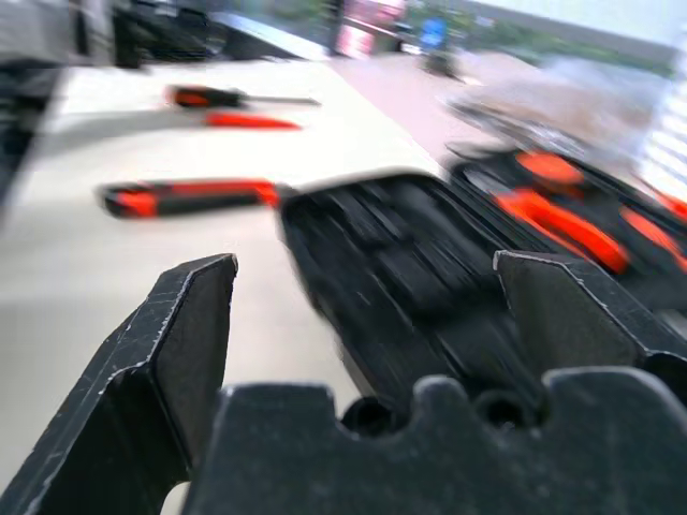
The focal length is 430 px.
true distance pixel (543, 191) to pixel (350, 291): 205 mm.
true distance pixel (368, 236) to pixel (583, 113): 382 mm.
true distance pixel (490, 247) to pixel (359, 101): 387 mm.
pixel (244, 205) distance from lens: 347 mm.
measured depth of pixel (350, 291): 254 mm.
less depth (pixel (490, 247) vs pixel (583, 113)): Pixel (490, 247).
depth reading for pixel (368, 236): 299 mm.
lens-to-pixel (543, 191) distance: 352 mm.
